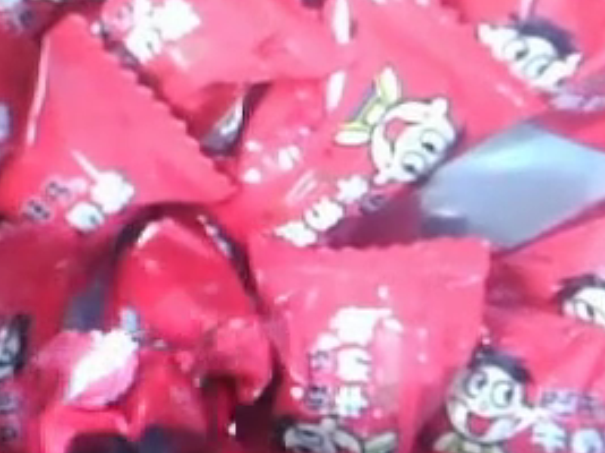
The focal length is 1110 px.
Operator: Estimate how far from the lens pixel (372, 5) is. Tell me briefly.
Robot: About 138 mm.
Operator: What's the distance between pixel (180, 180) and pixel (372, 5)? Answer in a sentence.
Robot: I get 31 mm.
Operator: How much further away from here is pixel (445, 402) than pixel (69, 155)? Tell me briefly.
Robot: Something like 22 mm.
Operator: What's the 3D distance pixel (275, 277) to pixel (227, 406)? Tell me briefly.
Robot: Somewhere around 18 mm.
